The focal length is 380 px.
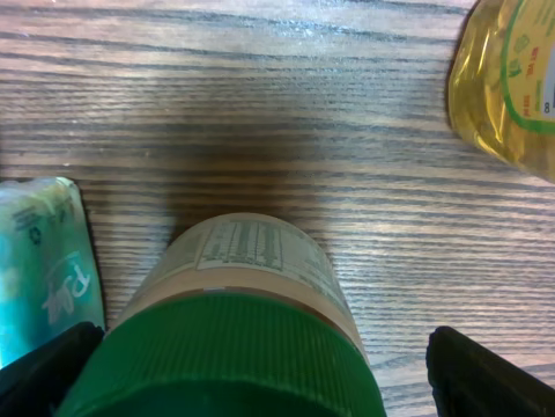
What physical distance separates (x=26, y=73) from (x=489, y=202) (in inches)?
6.49

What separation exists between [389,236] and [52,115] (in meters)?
0.12

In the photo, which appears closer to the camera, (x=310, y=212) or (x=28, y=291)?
(x=28, y=291)

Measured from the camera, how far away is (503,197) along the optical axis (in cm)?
13.6

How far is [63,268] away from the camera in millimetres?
114

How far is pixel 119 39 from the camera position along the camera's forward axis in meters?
0.12

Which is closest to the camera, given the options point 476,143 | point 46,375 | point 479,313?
point 46,375

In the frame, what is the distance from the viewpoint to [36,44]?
0.12 meters

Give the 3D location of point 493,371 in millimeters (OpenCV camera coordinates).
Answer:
(40, 30, 70)

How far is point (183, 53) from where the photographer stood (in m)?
0.12

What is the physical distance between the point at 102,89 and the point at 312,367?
0.356ft

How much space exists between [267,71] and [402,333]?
0.366ft

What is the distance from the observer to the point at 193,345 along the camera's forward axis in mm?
62

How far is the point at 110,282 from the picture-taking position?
14.0 cm

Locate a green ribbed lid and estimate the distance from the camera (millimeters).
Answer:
[243,346], 63 millimeters

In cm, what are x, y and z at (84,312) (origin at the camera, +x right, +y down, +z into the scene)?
(-6.6, 3.5, 12.7)

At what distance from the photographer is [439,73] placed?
124 millimetres

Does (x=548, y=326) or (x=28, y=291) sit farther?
(x=548, y=326)
